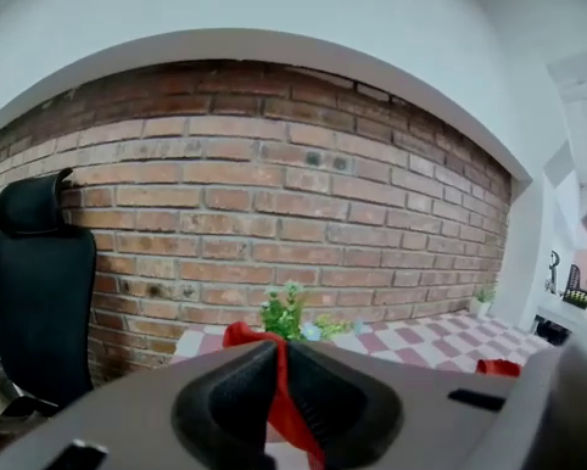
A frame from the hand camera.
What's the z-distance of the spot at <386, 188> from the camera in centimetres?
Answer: 49.0
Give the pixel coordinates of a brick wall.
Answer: <289, 210>
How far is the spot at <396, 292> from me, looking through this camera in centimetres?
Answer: 53.0
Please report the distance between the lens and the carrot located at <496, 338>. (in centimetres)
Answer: Not in frame
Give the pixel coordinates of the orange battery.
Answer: Orange battery not found
